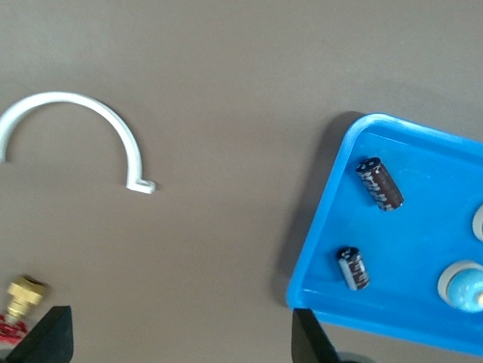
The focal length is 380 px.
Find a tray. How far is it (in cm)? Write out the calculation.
Location: (419, 239)
Opposite edges: (394, 337), (439, 131)
Size in the image = √((439 − 394)² + (337 − 131)²) = 211 px
Real size ≈ 26.7 cm
Distance = focal length × real size ÷ size in the image = 380 × 26.7 ÷ 211 = 48.1 cm
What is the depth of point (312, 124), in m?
0.436
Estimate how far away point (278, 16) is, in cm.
40.4
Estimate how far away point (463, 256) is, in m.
0.492
